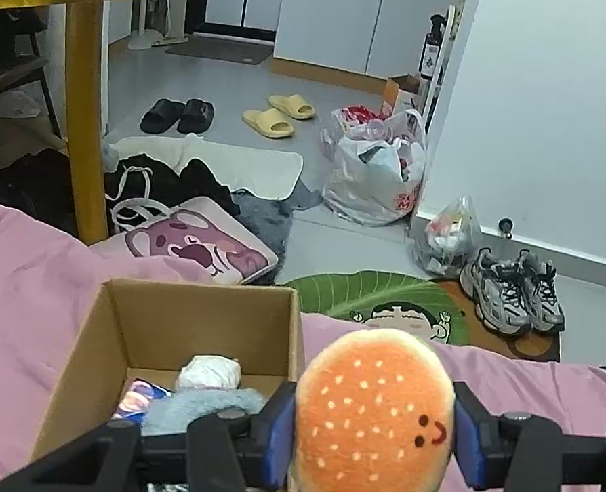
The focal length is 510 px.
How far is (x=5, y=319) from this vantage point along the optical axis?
41.2cm

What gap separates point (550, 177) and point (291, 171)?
789 mm

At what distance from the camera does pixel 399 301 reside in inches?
46.55

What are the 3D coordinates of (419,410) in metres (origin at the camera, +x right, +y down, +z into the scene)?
(0.027, 0.039, 0.113)

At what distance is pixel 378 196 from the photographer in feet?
4.467

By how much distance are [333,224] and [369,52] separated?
1241 millimetres

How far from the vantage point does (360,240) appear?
136.9 centimetres

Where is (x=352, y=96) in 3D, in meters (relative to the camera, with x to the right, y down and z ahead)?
(0.215, -0.695, 2.268)

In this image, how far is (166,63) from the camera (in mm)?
2425

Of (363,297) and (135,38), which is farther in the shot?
(135,38)

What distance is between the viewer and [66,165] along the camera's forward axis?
116.8 centimetres

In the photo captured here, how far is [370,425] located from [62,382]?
242 millimetres

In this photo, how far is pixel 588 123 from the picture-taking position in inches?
44.12

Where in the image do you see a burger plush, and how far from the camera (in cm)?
(371, 431), 11.2 cm

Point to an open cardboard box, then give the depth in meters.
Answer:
(205, 316), 0.373 meters

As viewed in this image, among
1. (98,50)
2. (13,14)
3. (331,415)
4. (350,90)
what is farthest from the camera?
(350,90)

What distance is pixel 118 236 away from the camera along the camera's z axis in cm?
107.1

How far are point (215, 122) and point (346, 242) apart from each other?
32.71 inches

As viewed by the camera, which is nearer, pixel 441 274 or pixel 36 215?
pixel 36 215
